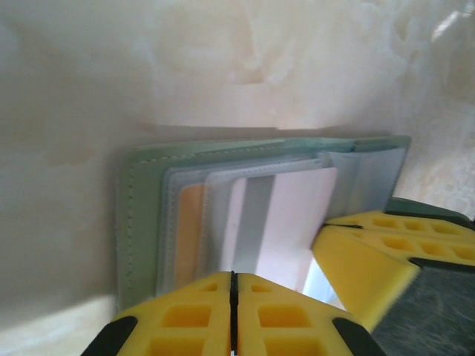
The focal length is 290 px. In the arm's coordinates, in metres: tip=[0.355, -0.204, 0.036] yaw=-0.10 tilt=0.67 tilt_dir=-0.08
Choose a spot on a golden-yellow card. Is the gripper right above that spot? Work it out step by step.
Golden-yellow card: at (191, 222)
Going straight down, the gripper lands at: (216, 269)
Gap right in the picture ≈ -0.008 m
Gap up in the picture ≈ 0.021 m
Picture right, in the arm's axes = (cos(yaw), sin(yaw)) = (cos(-0.10), sin(-0.10)) = (0.995, -0.100)
Picture up, in the arm's axes = (-sin(yaw), cos(yaw)) = (0.100, 0.995)
Move = gap right * picture right + gap up * picture up = -0.008 * (0.995, -0.100) + 0.021 * (0.100, 0.995) = (-0.006, 0.022) m
Goal = tip + move = (0.355, -0.204) + (-0.006, 0.022) = (0.349, -0.182) m
Distance to move = sqrt((-0.006)^2 + 0.022^2) = 0.023 m
Lined up (within 0.02 m)? 0.023 >= 0.02, so no
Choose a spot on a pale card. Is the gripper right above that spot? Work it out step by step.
Pale card: at (297, 215)
Going straight down, the gripper lands at: (216, 269)
Gap right in the picture ≈ 0.037 m
Gap up in the picture ≈ 0.009 m
Picture right, in the arm's axes = (cos(yaw), sin(yaw)) = (cos(-0.10), sin(-0.10)) = (0.995, -0.100)
Picture up, in the arm's axes = (-sin(yaw), cos(yaw)) = (0.100, 0.995)
Move = gap right * picture right + gap up * picture up = 0.037 * (0.995, -0.100) + 0.009 * (0.100, 0.995) = (0.038, 0.005) m
Goal = tip + move = (0.355, -0.204) + (0.038, 0.005) = (0.393, -0.199) m
Distance to move = sqrt(0.038^2 + 0.005^2) = 0.038 m
Lined up (within 0.02 m)? 0.038 >= 0.02, so no
